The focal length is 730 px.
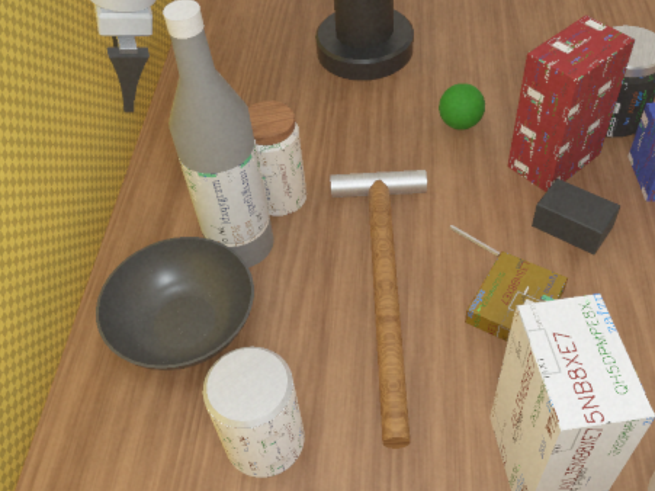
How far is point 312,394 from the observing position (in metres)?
0.70

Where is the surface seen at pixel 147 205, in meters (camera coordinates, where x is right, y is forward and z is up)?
(-0.217, 0.875, 0.048)

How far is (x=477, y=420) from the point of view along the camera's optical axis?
674mm

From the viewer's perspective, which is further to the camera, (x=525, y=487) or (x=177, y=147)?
(x=177, y=147)

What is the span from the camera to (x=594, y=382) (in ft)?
1.60

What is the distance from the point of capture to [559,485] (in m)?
0.55

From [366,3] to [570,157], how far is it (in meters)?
0.32

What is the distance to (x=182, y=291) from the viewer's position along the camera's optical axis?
0.79 metres

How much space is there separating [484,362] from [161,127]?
20.65 inches

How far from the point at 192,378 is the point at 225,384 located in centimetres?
14.2

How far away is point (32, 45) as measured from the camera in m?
0.76

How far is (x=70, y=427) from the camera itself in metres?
0.70

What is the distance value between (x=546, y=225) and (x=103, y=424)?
1.653 ft

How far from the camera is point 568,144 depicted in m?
0.80

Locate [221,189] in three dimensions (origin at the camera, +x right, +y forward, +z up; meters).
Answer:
(-0.103, 0.706, 0.054)

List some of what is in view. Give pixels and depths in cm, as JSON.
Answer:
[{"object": "box", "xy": [510, 291], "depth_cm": 73.2}, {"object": "bottle", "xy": [215, 143], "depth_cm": 66.1}]
